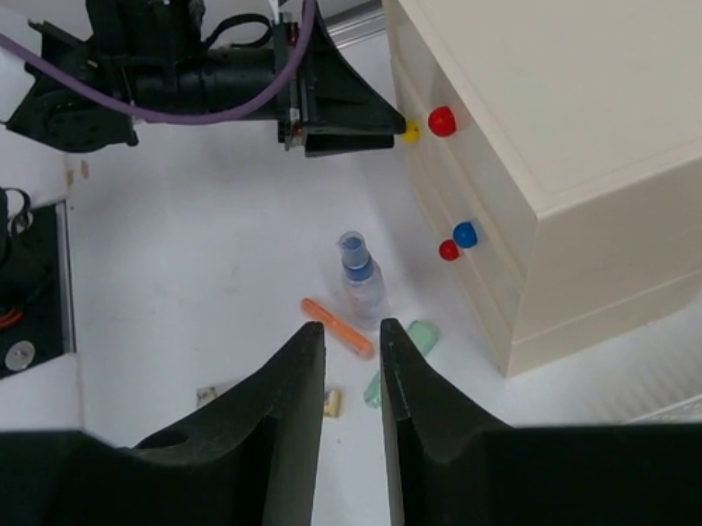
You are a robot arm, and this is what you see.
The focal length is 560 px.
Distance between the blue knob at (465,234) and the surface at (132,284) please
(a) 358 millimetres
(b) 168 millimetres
a
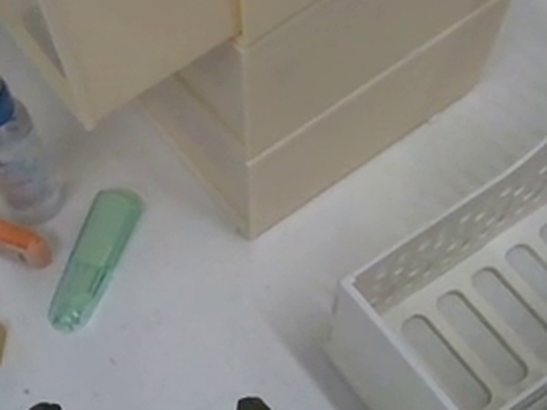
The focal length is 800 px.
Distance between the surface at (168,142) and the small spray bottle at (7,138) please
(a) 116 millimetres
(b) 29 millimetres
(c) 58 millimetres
a
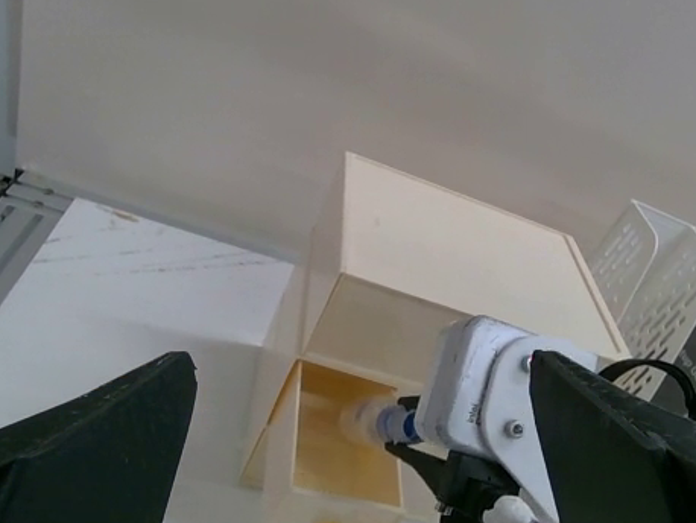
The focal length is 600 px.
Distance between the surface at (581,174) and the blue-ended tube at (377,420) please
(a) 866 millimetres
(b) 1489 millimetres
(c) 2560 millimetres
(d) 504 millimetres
d
